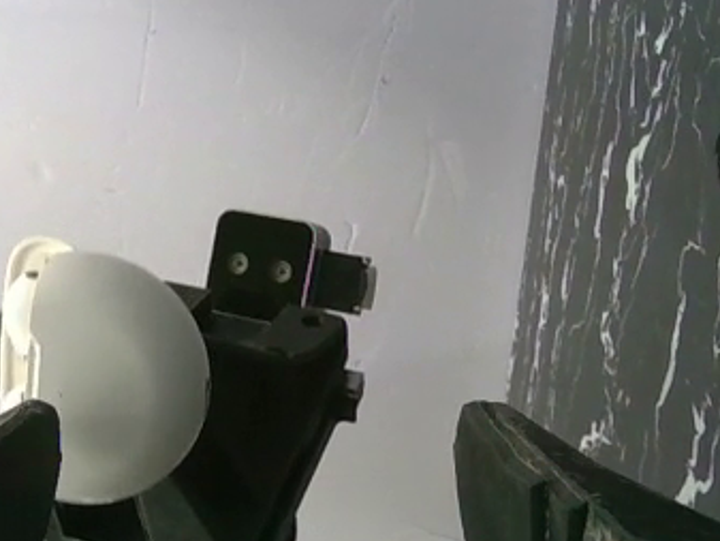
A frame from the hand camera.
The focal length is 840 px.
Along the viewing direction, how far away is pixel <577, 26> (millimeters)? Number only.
578
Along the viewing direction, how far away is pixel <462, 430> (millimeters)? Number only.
146
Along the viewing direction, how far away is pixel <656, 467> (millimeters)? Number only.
344
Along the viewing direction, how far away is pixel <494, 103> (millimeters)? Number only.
695
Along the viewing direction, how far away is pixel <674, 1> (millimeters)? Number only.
387
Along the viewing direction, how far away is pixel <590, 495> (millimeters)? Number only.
97
